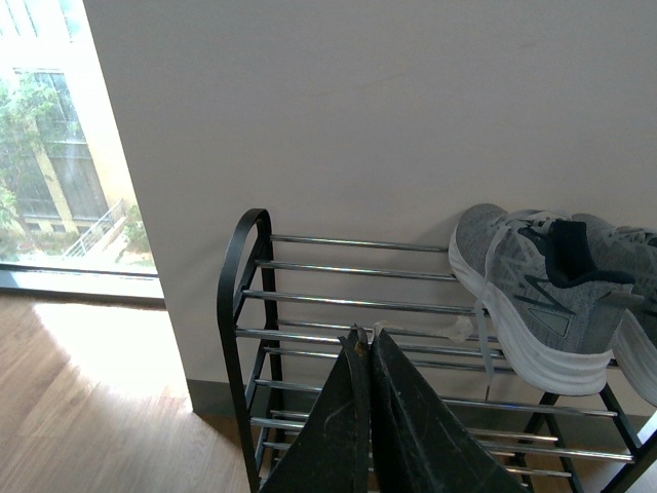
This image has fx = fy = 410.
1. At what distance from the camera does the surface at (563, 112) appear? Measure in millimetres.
About 443 mm from the camera.
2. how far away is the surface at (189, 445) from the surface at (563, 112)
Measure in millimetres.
Best guess: 868 mm.
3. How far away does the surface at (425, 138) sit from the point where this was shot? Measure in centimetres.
The depth is 47.2 cm.
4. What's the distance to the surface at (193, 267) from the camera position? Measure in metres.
About 0.608 m from the camera.
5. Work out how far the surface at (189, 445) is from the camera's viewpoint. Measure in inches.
It's 33.0 in away.
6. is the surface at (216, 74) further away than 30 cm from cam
Yep.
